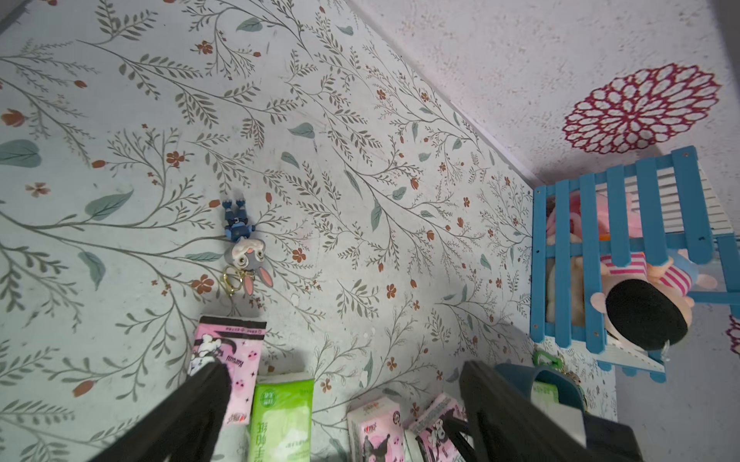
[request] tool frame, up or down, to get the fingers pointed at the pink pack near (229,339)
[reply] Down
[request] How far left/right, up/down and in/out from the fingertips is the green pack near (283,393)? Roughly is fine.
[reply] Left: 58 mm, down: 128 mm, forward: 75 mm
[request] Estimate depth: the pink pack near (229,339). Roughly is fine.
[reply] 205 mm
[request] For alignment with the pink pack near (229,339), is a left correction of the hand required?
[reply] Yes
